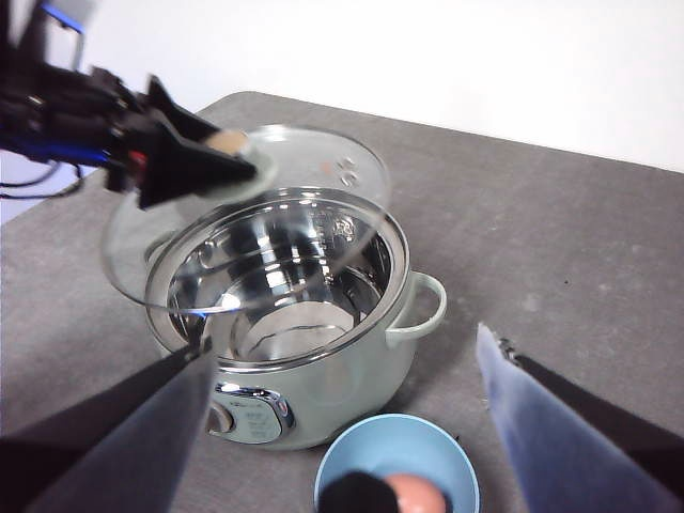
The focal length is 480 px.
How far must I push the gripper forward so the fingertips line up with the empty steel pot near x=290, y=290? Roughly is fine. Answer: 38 centimetres
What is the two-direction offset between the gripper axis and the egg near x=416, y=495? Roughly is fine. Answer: 5 centimetres to the right and 23 centimetres down
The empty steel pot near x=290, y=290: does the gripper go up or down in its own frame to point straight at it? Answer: down
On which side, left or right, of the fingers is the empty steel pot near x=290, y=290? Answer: left
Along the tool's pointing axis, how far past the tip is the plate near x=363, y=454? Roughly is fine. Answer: 20 centimetres
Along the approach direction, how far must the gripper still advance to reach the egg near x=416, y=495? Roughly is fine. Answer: 16 centimetres
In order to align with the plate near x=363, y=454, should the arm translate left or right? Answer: right
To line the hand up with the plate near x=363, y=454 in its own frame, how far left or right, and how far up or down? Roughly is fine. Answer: 1 centimetre to the right, 23 centimetres down
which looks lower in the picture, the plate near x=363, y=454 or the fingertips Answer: the plate near x=363, y=454
